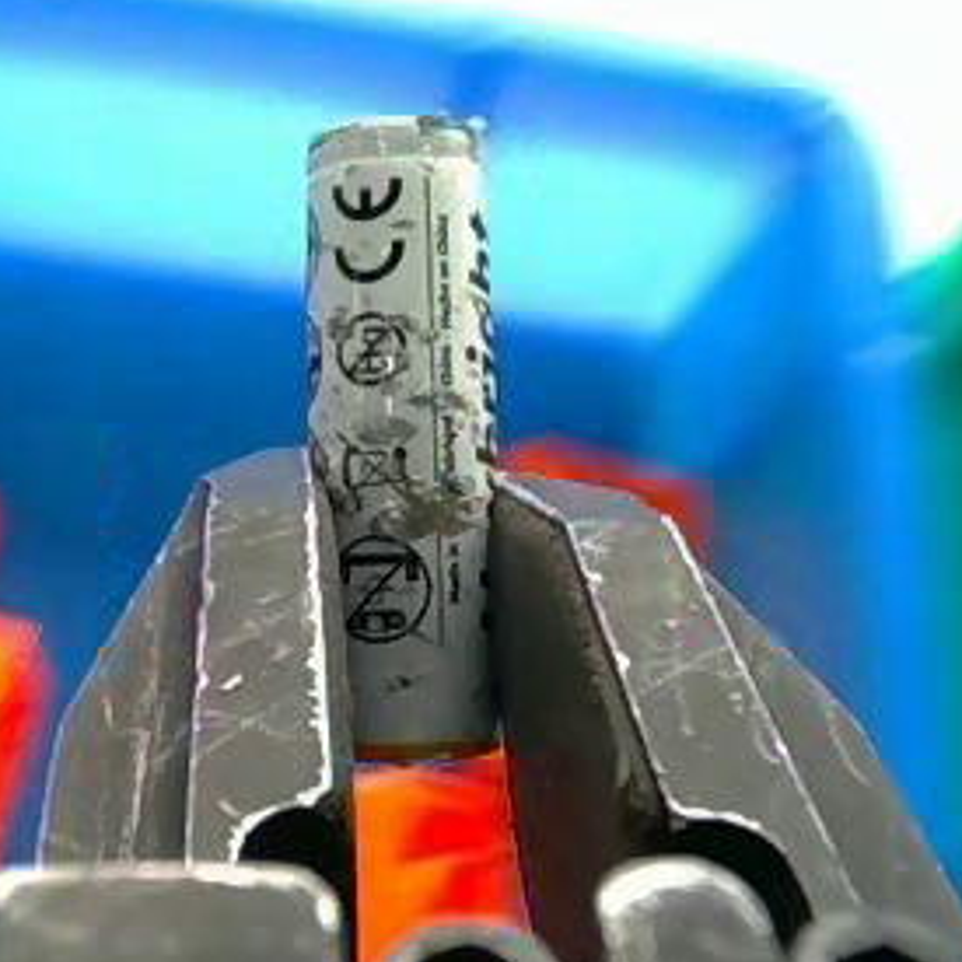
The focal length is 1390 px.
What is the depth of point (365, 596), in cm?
9.7
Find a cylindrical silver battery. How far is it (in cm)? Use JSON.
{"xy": [404, 446], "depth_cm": 9.8}
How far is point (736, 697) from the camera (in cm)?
7.1
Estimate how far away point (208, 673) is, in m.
0.071
